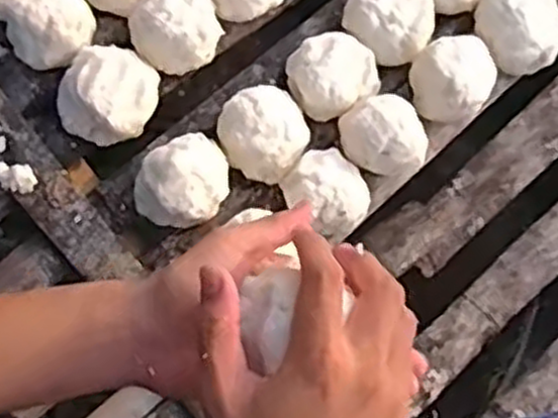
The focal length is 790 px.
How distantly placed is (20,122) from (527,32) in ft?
1.43

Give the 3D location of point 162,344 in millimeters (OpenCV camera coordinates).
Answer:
(-63, 73, 423)

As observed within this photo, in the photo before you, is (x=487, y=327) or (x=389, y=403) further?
(x=487, y=327)

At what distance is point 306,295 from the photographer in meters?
0.40

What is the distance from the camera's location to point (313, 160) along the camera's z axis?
0.65m

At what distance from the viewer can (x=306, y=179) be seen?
0.64 metres

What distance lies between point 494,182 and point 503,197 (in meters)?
0.01

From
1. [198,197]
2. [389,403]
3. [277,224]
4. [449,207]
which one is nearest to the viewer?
[389,403]

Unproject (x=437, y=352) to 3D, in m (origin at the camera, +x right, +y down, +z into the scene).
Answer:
(0.126, 0.116, 0.664)

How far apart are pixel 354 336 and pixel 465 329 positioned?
0.29 meters

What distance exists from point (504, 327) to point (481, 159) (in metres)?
0.15

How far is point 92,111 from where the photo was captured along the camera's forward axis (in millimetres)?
618

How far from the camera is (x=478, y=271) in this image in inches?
27.52

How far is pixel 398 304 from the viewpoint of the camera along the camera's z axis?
41.7 centimetres

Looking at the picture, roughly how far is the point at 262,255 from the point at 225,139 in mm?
217

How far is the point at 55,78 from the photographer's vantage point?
65.7 cm

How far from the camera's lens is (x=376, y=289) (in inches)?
16.52

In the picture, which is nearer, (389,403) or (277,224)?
(389,403)

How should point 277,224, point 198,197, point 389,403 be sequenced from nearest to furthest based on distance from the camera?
point 389,403 → point 277,224 → point 198,197

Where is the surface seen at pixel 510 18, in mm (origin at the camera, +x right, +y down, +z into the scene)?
(195, -162, 694)

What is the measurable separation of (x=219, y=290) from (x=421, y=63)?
0.37 m

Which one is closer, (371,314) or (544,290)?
(371,314)

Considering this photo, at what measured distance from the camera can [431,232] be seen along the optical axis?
0.69 meters
